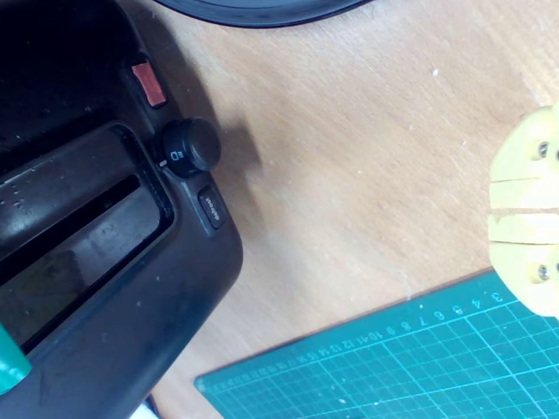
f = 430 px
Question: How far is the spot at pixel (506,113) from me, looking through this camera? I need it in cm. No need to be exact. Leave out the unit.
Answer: 24

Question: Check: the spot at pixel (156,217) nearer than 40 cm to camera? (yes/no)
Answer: Yes

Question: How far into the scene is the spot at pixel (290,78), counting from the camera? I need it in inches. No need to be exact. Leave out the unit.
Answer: 11

